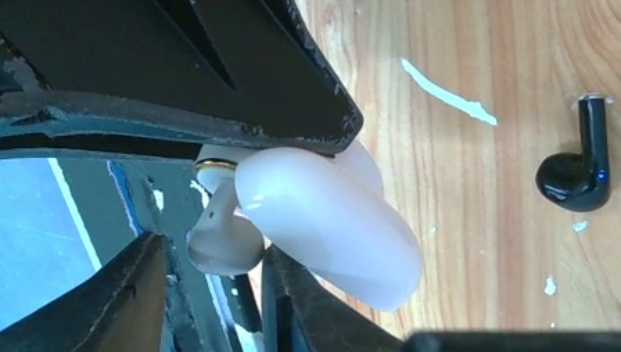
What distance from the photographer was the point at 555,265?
7.71 inches

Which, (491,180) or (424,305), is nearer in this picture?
(491,180)

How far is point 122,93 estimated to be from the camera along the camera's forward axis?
0.342 feet

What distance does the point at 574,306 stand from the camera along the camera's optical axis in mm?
199

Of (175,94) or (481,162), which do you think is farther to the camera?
(481,162)

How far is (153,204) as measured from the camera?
12.10 inches

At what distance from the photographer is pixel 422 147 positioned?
20.0 cm

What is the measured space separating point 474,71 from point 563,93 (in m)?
0.024

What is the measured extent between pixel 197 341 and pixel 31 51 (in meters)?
0.287

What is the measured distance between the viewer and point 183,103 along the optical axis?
0.114 metres

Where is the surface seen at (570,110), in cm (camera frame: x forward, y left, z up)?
(17.0, -6.9, 1.8)

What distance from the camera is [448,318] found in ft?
0.760

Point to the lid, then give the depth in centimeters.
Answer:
(341, 233), 12.4 centimeters

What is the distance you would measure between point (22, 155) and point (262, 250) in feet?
0.191

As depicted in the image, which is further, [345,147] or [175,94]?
[345,147]

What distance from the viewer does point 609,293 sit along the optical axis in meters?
0.190

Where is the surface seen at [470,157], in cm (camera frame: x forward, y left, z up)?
(19.3, -4.9, 0.6)

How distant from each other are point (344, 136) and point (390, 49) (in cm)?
5.6
